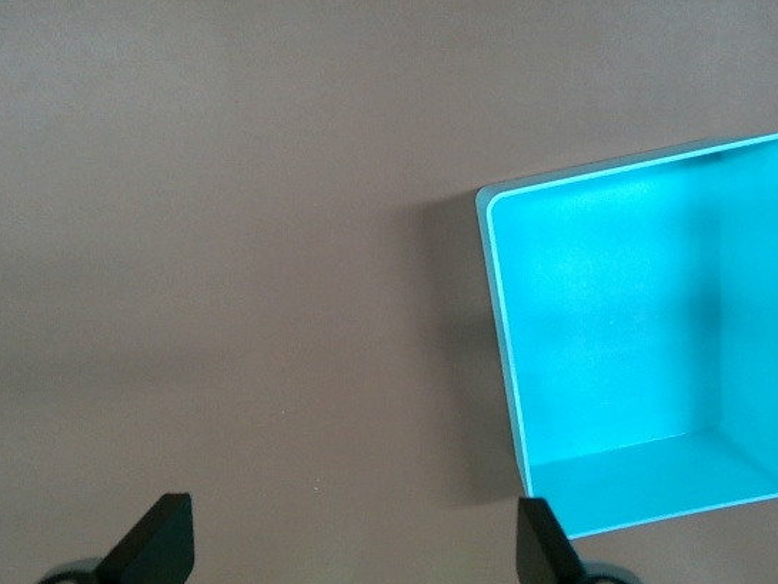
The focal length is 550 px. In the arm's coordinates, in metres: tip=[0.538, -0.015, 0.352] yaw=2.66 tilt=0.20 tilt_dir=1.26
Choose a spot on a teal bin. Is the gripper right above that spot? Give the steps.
Teal bin: pixel (648, 273)
Going straight down, the gripper lands at: (367, 254)
Offset right in the picture ≈ 0.268 m
Offset up in the picture ≈ -0.025 m
Picture right, in the arm's axes = (cos(yaw), sin(yaw)) = (cos(2.66), sin(2.66)) = (-0.886, 0.463)
Picture up, in the arm's axes = (-sin(yaw), cos(yaw)) = (-0.463, -0.886)
Move = offset right × picture right + offset up × picture up = 0.268 × (-0.886, 0.463) + (-0.025) × (-0.463, -0.886) = (-0.226, 0.146) m
New position = tip + move = (0.538, -0.015) + (-0.226, 0.146) = (0.312, 0.131) m
Distance to move = √((-0.226)² + 0.146²) = 0.269 m
Lined up (within 0.02 m)? 0.269 ≥ 0.02, so no
